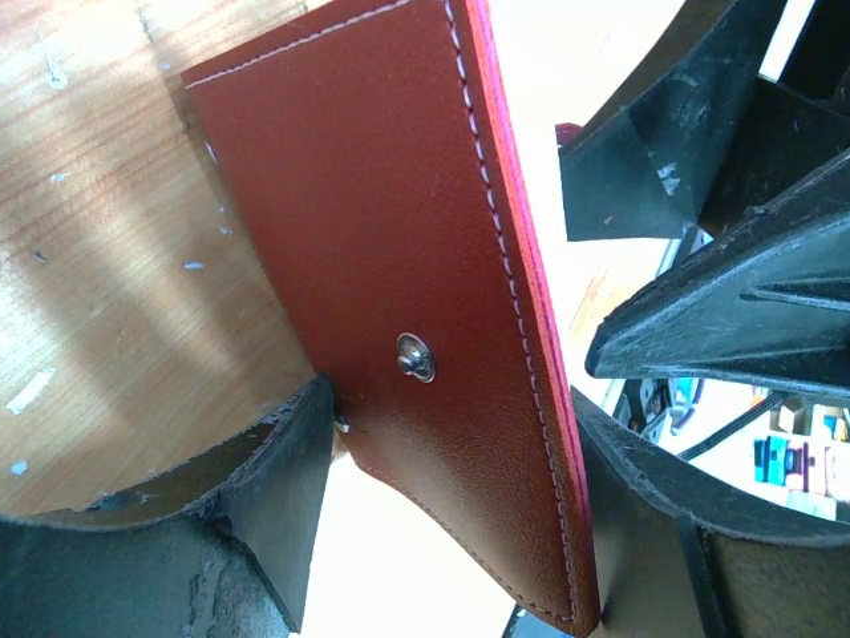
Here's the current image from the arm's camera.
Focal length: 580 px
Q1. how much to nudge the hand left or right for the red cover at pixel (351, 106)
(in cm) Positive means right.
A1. -1.1

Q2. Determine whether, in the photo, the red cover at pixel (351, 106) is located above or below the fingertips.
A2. above

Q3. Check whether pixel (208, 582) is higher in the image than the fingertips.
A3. no

